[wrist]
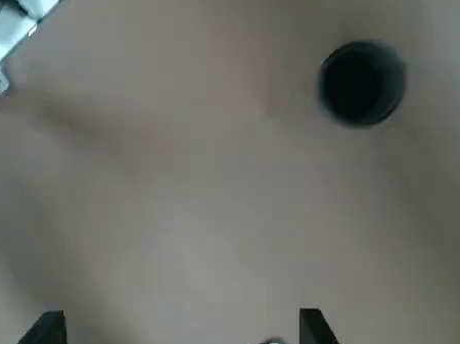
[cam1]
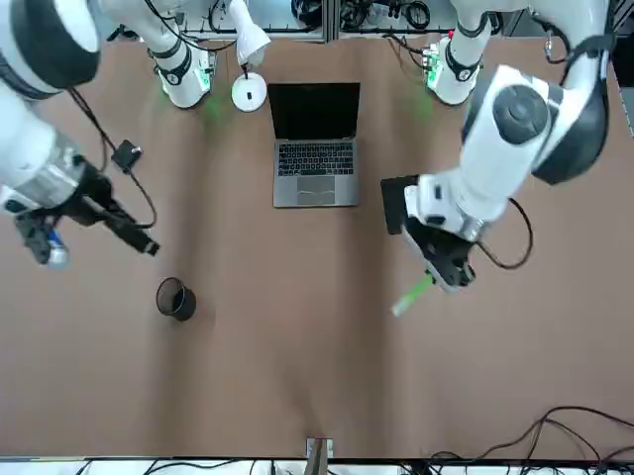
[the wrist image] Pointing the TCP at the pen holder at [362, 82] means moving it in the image up.
